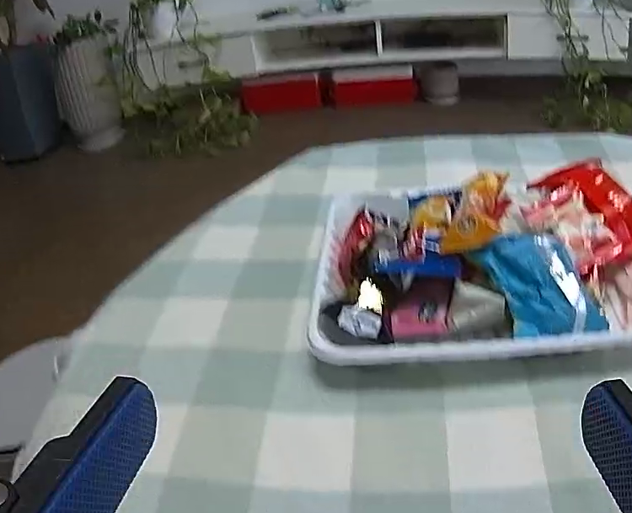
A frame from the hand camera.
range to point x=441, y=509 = 26 cm
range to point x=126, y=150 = 218 cm
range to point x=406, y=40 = 223 cm
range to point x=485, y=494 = 26 cm
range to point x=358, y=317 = 37 cm
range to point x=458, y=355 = 33 cm
